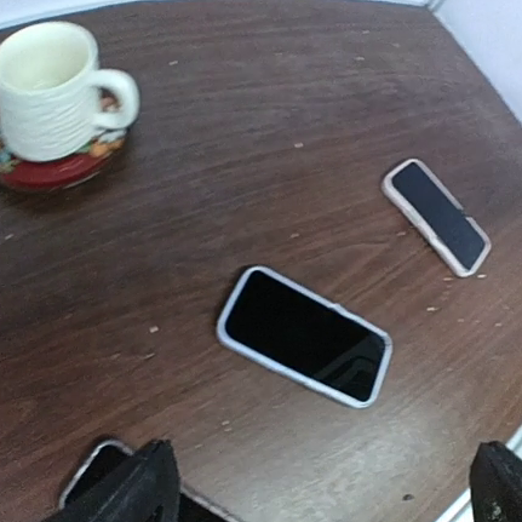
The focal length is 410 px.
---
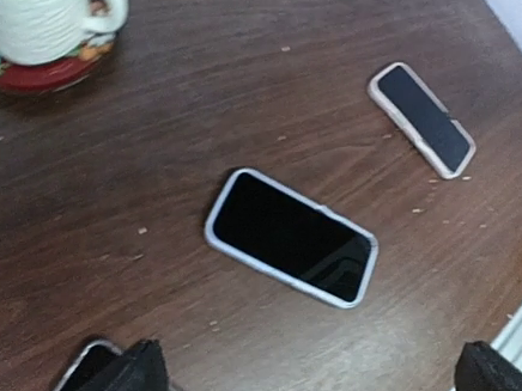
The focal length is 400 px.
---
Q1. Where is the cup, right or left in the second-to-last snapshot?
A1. left

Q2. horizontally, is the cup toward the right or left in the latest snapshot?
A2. left

